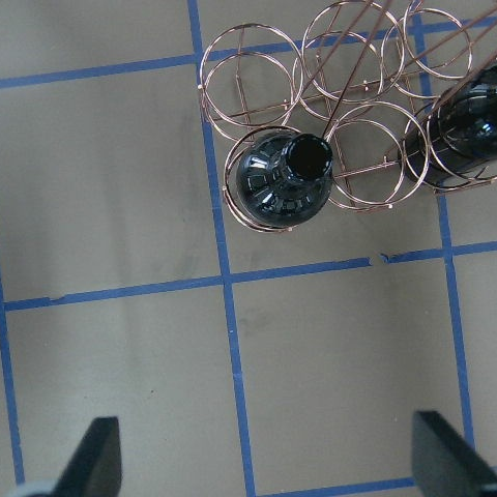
Q1. Say whether the bottle seen at [283, 173] is left of the gripper.
A1. no

Q2. To center the gripper's aim on the bottle seen at [283, 173], which vertical direction in the camera picture?
A2. up

Q3. What advance is still needed to bring the fingertips level with the bottle seen at [283, 173]?
A3. 12.0 centimeters

